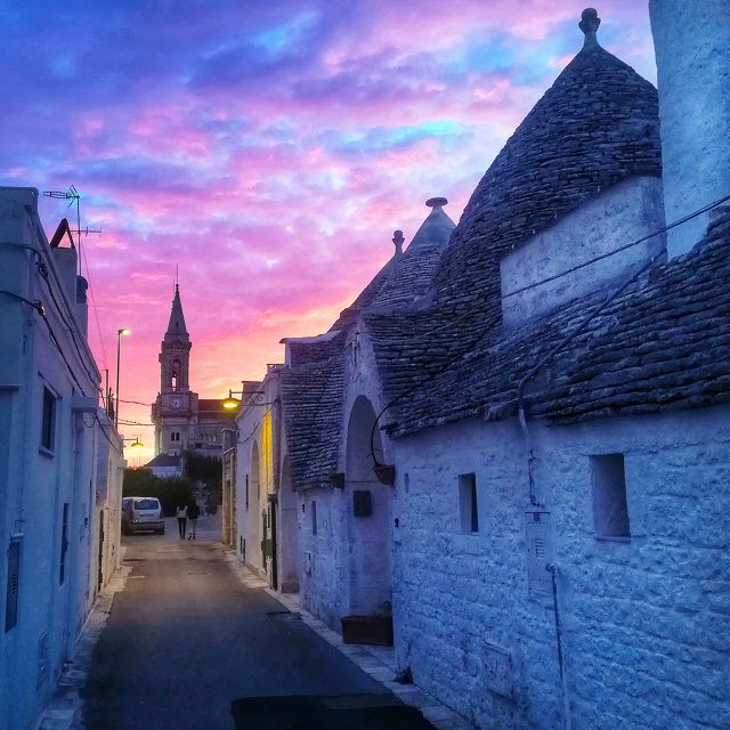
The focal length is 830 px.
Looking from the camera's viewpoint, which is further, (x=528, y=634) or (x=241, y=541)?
(x=241, y=541)

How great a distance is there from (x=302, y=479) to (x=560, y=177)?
8.33 metres

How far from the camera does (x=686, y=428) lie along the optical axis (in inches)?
225

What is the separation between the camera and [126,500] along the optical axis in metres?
46.1

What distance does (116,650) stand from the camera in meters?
13.3

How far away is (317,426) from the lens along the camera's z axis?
65.0ft

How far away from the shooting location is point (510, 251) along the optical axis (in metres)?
11.0

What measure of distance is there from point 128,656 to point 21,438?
699cm

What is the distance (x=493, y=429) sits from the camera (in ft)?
27.6

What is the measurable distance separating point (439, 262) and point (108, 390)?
55.5 feet

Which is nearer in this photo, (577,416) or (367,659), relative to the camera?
(577,416)

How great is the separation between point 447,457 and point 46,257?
481cm

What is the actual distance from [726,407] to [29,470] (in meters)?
5.79

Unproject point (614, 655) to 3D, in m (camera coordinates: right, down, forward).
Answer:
(1.90, 2.21, 6.32)

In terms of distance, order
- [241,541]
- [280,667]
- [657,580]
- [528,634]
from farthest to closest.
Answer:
[241,541] → [280,667] → [528,634] → [657,580]

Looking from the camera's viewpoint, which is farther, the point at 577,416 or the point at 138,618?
the point at 138,618

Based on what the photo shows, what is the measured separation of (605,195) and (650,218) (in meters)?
0.75

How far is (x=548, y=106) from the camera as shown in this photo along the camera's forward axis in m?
14.2

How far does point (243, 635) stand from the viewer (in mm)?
14547

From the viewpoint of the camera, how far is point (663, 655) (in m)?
5.80

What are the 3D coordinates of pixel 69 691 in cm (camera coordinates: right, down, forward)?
(-375, 415, 1054)

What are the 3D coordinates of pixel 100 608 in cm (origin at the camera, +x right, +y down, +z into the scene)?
(-567, 523, 1783)

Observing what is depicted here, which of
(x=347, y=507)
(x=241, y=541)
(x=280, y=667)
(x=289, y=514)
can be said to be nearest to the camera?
(x=280, y=667)
